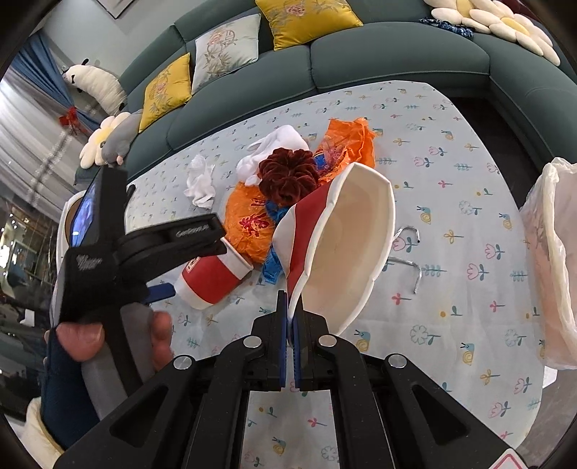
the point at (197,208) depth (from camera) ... 34.5 centimetres
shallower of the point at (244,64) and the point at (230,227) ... the point at (230,227)
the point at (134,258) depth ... 10.6 centimetres
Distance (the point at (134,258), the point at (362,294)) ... 13.6 centimetres
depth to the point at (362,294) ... 12.7 centimetres
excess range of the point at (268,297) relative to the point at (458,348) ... 9.4 centimetres
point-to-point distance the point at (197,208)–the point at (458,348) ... 39.1 centimetres
